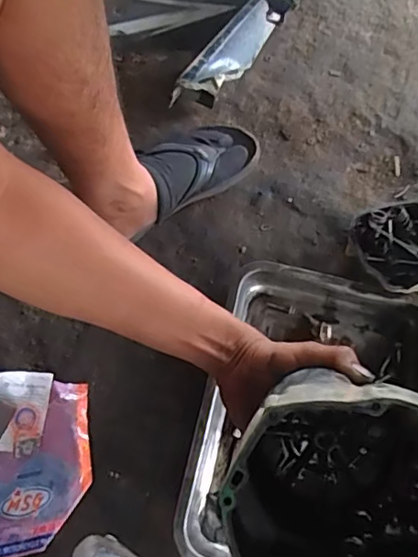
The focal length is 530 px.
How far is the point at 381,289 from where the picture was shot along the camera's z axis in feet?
2.200

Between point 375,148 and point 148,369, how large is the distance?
0.475 metres

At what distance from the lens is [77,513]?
626 mm

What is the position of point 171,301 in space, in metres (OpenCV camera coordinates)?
(-0.033, 0.020, 0.481)

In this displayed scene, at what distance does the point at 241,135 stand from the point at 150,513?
1.690 feet

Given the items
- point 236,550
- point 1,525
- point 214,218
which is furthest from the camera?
point 214,218

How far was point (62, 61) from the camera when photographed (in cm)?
39.5

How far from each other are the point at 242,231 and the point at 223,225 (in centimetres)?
2.8

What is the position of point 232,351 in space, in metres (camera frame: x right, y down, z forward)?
(0.022, 0.068, 0.501)

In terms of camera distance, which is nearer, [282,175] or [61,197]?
[61,197]

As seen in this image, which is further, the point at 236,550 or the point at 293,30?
the point at 293,30

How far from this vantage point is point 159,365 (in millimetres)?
674

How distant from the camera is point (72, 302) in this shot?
45.1 cm

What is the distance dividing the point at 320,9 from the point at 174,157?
42.8cm

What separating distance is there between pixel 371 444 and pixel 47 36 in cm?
42.3

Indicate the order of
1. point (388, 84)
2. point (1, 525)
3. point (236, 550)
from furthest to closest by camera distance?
point (388, 84), point (1, 525), point (236, 550)

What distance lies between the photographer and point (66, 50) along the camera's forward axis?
1.279ft

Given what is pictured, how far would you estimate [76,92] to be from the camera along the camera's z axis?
1.396ft

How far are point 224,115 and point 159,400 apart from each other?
44.2 centimetres

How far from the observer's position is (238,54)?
2.565ft

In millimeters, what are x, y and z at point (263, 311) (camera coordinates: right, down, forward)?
(73, 42, 708)

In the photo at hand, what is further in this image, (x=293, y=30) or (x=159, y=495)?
(x=293, y=30)

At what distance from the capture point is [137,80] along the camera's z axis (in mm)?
843
